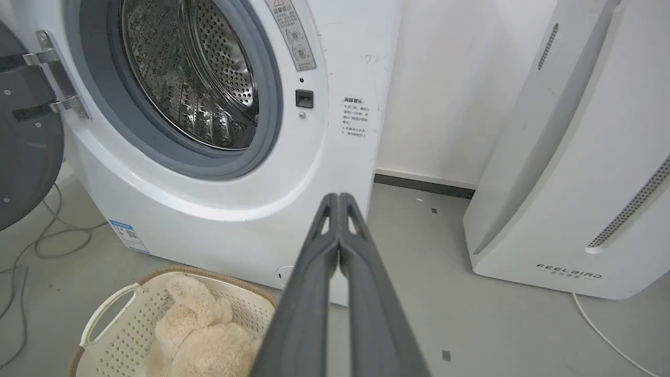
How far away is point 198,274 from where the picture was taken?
492mm

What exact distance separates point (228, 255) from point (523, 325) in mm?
691

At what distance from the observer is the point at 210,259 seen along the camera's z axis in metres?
0.590

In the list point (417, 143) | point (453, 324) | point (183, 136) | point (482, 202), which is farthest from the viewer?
point (417, 143)

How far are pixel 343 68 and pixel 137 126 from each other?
1.318ft

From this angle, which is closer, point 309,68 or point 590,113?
point 309,68

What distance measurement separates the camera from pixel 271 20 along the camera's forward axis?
0.279m

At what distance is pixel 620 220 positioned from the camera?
46.9 cm

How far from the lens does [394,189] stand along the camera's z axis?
96.1 cm

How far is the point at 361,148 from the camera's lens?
0.324 m

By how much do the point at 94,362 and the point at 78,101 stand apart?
430 millimetres

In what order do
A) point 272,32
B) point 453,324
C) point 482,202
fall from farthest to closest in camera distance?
point 482,202 > point 453,324 > point 272,32

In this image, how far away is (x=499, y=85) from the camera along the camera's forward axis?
697 millimetres

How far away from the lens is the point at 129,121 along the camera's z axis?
17.20 inches

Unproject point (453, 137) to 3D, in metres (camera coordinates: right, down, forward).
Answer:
(0.378, -0.152, 0.811)

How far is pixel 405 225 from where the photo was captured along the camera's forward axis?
0.817 m

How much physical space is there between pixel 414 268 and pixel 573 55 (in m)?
0.551

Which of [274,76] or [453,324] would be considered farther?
[453,324]

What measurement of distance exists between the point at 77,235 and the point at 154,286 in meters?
0.481

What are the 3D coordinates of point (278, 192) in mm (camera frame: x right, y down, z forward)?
(-92, 11, 429)

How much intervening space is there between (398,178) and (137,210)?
777 millimetres

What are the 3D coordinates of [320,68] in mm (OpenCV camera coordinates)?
(-15, -136, 296)
